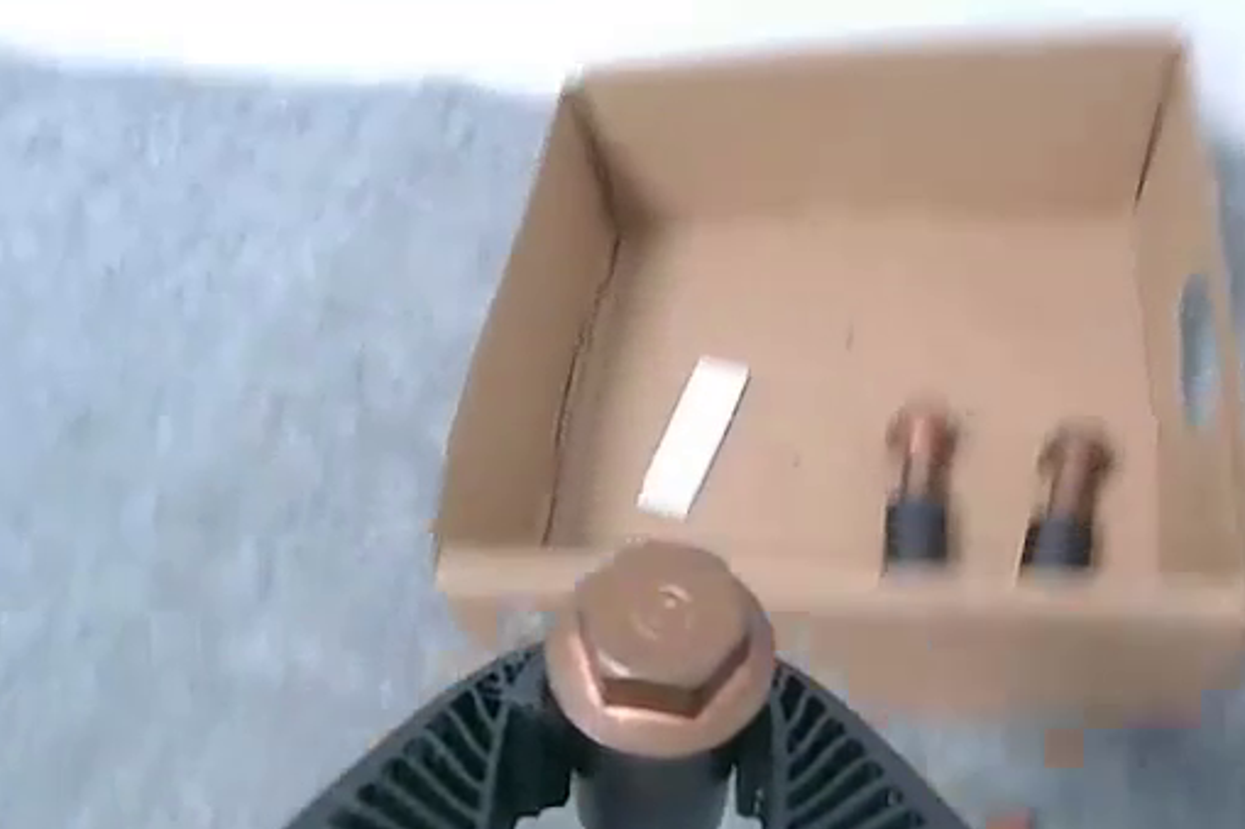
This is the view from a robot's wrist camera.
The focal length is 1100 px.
Query: Which object would measure longer with a ruler, the copper bolt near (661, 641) or the cardboard box near (972, 223)?
Result: the cardboard box
Query: Moving the copper bolt toward the cardboard box near (972, 223): is that a move to the left or to the right in this view?
Result: right
Query: relative to the camera, is the copper bolt farther or closer than the cardboard box near (972, 223)?
Result: closer
Query: Please state whether the cardboard box near (972, 223) is down or up from the copper bolt in the image frame.
Result: up
